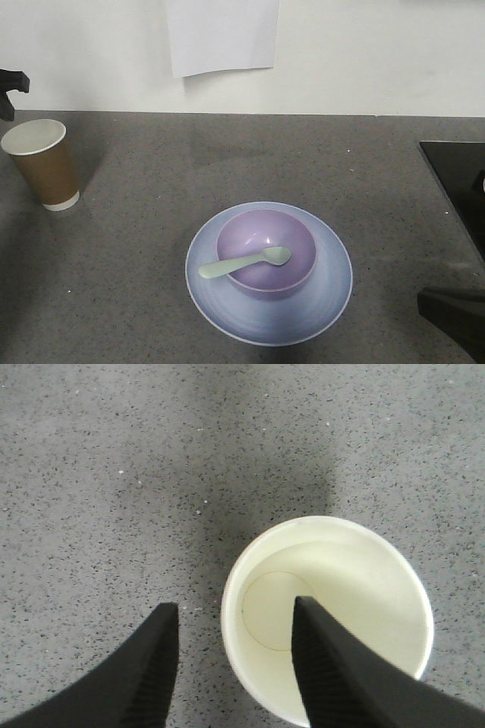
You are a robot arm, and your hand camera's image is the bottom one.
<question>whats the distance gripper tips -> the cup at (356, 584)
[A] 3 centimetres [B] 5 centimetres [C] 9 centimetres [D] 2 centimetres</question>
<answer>[C]</answer>
